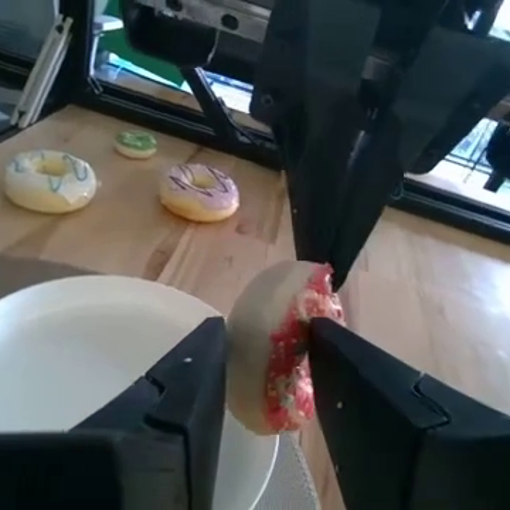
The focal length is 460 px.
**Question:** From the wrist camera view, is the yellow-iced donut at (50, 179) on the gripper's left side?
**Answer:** yep

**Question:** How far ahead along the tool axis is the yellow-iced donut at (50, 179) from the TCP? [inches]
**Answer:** approx. 12.2 inches

